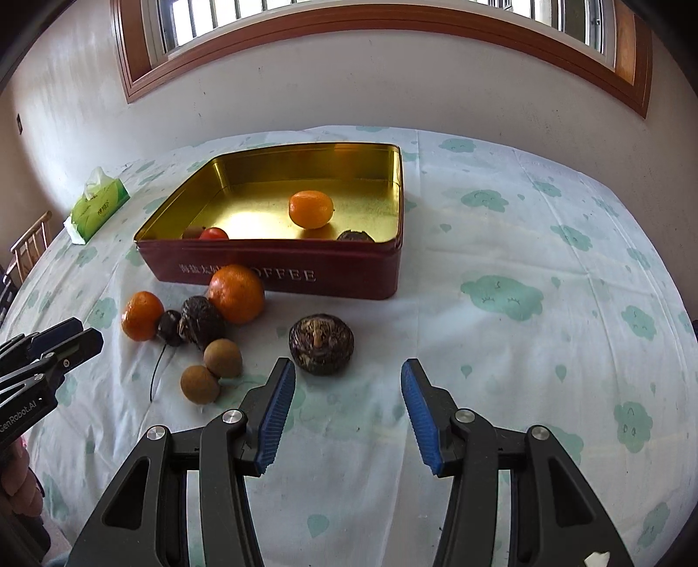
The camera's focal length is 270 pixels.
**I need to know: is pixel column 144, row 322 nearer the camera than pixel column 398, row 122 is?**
Yes

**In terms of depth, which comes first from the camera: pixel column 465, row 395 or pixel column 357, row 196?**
Closer: pixel column 465, row 395

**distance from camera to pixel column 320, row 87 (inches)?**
18.8 in, roughly.

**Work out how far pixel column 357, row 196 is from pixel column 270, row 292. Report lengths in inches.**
About 5.8 in.

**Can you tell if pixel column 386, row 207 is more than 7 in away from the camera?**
Yes

